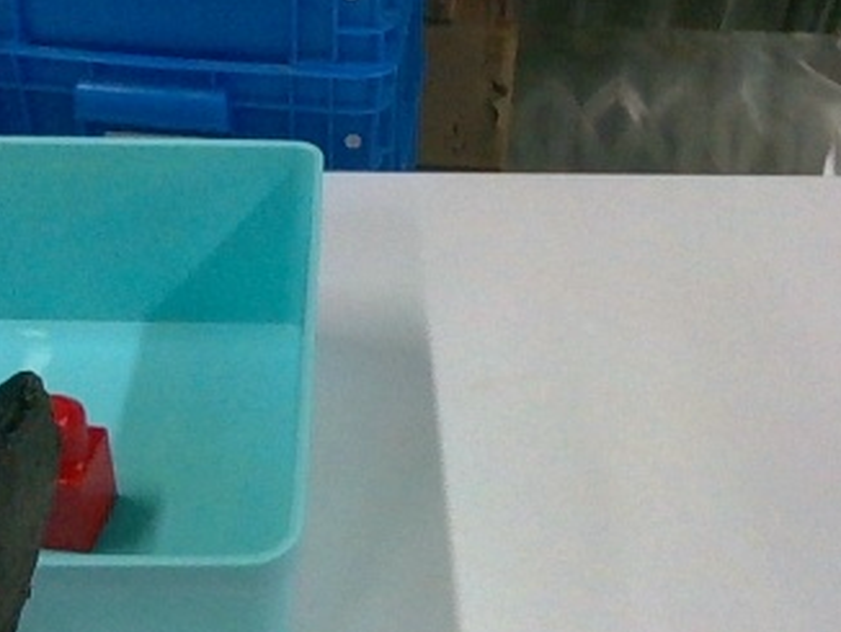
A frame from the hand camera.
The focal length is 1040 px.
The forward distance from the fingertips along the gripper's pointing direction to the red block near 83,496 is 197 mm.
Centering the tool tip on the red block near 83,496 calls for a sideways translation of 119 mm to the left.
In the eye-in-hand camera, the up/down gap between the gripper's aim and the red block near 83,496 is 216 mm down.
